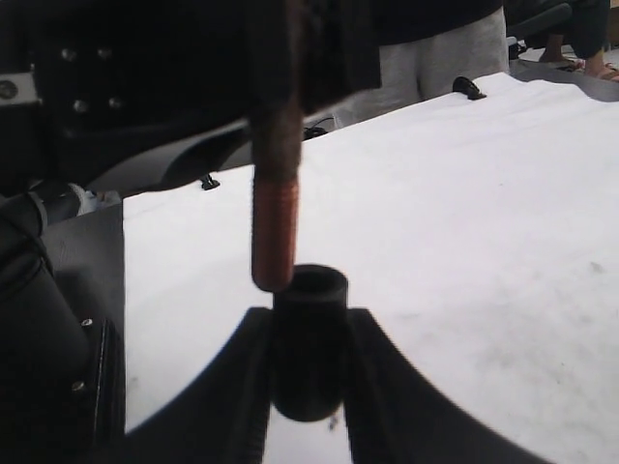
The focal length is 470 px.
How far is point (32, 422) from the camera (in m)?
0.319
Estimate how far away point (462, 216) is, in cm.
44.4
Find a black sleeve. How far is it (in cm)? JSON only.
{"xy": [308, 343], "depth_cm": 10.6}
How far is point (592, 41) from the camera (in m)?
2.458
